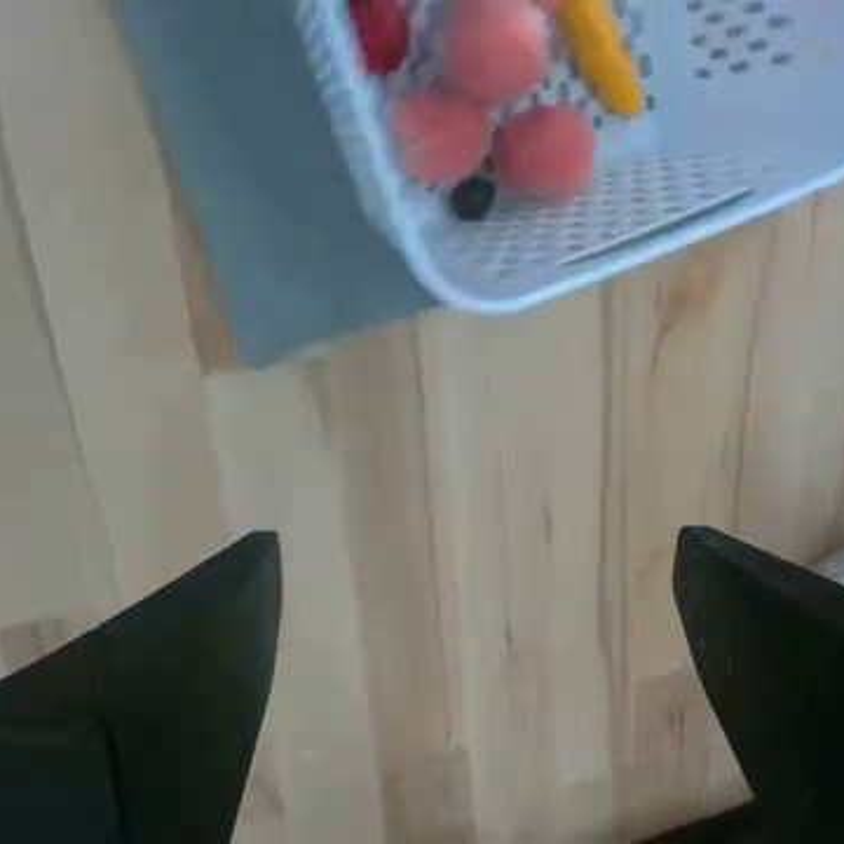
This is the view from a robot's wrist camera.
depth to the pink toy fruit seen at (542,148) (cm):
24.3
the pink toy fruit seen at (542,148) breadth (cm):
3.2
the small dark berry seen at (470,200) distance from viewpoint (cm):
25.9
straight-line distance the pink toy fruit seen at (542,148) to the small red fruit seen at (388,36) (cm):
5.9
